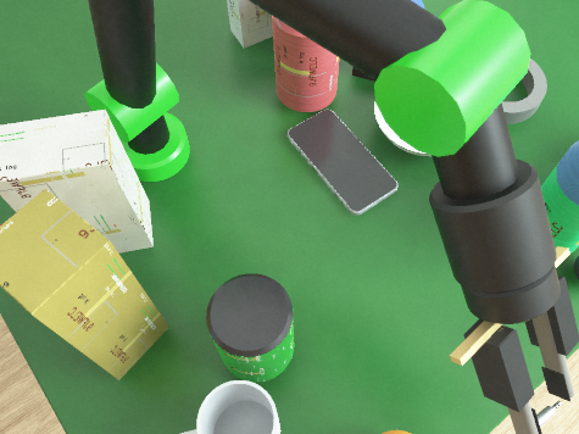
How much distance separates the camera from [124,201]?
54.2 centimetres

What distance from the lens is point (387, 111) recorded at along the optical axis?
34.1 centimetres

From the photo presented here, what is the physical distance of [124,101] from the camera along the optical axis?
21.97 inches

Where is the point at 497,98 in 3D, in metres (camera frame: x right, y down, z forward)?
(0.119, -0.068, 0.316)

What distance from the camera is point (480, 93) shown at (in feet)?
0.99

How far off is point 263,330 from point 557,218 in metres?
0.31

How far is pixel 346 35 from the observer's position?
1.032 ft

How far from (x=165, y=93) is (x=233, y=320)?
254 millimetres

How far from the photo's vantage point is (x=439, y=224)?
364 millimetres

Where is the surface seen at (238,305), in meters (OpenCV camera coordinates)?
(-0.044, 0.075, 0.485)

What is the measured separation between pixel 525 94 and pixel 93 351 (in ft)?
1.98

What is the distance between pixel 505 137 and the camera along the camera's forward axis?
33.0cm

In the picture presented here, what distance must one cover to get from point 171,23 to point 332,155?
0.31 m

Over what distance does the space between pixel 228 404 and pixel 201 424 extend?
6.9cm

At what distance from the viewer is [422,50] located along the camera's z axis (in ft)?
1.01

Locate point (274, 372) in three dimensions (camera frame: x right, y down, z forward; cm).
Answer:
(-1.4, 14.9, 54.2)

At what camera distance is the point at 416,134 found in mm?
336
